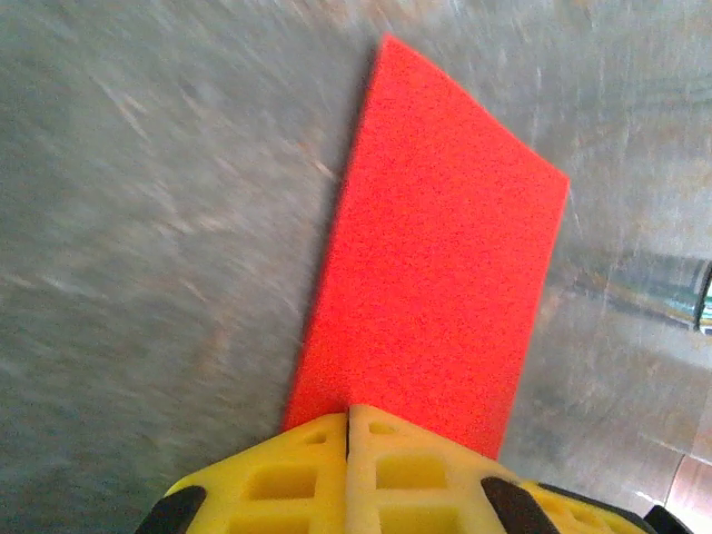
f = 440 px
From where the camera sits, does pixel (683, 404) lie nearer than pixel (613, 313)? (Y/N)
N
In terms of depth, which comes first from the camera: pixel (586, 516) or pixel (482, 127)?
It looks like pixel (482, 127) is nearer.
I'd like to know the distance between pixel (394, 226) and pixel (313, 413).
Straight line: 4.1cm.
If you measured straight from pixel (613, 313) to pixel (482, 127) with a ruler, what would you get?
About 15.3cm.
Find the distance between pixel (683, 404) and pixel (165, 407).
Estimated: 51.8cm.
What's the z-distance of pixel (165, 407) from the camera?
It's 6.6cm away.
